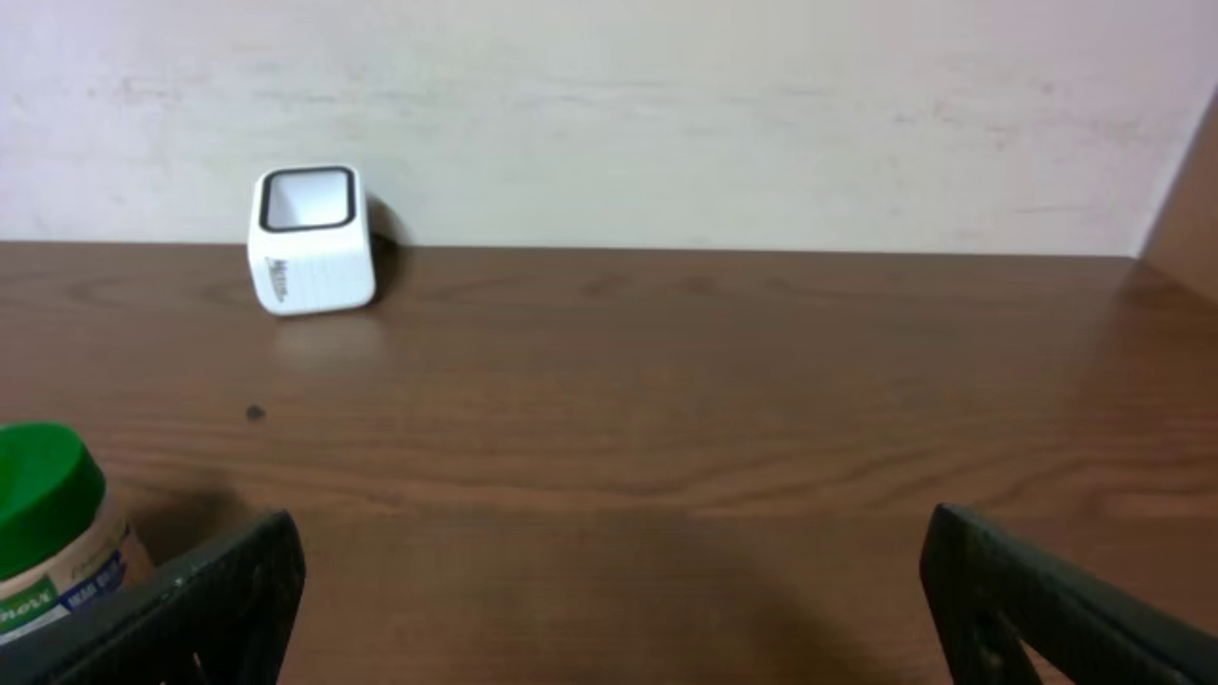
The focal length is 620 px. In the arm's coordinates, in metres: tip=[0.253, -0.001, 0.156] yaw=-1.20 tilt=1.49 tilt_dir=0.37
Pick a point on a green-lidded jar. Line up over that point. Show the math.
Green-lidded jar: at (73, 554)
Where the gripper would land: below the image
Offset right in the image ≈ -0.184 m
Offset up in the image ≈ 0.080 m
Image right, in the arm's axes = (cos(yaw), sin(yaw)) = (cos(-1.20), sin(-1.20)) = (0.362, -0.932)
Image up, in the arm's axes = (-sin(yaw), cos(yaw)) = (0.932, 0.362)
Move = offset right * image right + offset up * image up = -0.184 * (0.362, -0.932) + 0.080 * (0.932, 0.362) = (0.008, 0.200) m
Target = tip + move = (0.253, -0.001) + (0.008, 0.200) = (0.261, 0.199) m
Distance to move = sqrt(0.008^2 + 0.200^2) = 0.200 m
Lined up before moving (within 0.02 m)? 0.200 >= 0.02, so no
